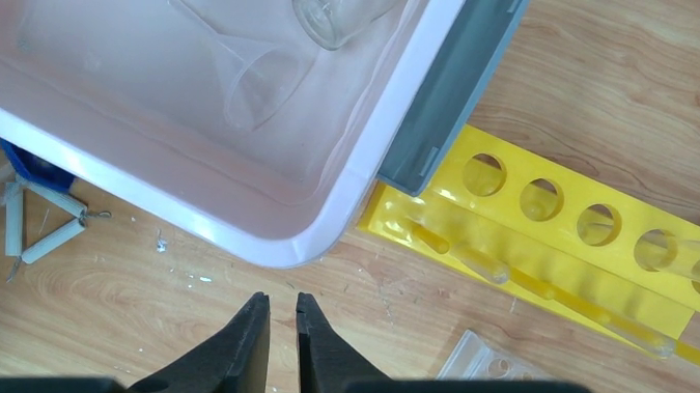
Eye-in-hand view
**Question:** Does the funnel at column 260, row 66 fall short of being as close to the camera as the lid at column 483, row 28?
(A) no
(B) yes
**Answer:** B

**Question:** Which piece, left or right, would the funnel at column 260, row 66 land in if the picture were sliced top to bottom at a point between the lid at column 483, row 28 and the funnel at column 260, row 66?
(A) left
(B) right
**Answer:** A

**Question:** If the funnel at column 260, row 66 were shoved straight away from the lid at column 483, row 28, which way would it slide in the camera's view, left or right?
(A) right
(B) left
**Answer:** B

